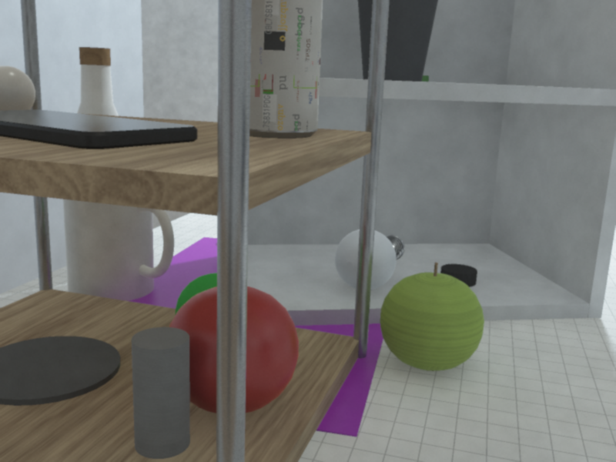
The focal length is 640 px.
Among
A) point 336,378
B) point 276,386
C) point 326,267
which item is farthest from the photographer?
point 326,267

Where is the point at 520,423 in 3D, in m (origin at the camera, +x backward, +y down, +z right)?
(-0.408, 0.124, 0.136)

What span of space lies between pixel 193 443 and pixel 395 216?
0.479 meters

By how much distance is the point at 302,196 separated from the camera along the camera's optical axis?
29.49 inches

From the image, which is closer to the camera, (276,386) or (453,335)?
(276,386)

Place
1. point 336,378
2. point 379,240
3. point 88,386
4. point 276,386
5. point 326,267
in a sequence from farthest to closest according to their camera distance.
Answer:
1. point 326,267
2. point 379,240
3. point 336,378
4. point 88,386
5. point 276,386

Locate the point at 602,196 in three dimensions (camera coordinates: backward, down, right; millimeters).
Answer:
(-573, -31, 265)

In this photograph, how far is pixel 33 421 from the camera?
0.360 meters

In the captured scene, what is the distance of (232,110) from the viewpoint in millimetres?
219

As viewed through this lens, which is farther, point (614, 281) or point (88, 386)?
point (614, 281)

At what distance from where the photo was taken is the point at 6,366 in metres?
0.416

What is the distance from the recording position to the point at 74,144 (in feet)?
0.976

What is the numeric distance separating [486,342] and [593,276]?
5.33 inches

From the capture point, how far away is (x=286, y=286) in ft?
1.995

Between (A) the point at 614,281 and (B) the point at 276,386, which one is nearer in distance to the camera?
(B) the point at 276,386

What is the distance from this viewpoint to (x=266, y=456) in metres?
0.335

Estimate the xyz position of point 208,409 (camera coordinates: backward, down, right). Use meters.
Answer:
(-0.359, 0.101, -0.056)

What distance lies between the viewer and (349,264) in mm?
581

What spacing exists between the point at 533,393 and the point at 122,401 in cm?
27.9

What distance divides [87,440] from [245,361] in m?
0.150

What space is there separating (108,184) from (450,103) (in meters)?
0.576

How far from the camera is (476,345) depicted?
459 mm

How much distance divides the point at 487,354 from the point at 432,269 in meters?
0.180
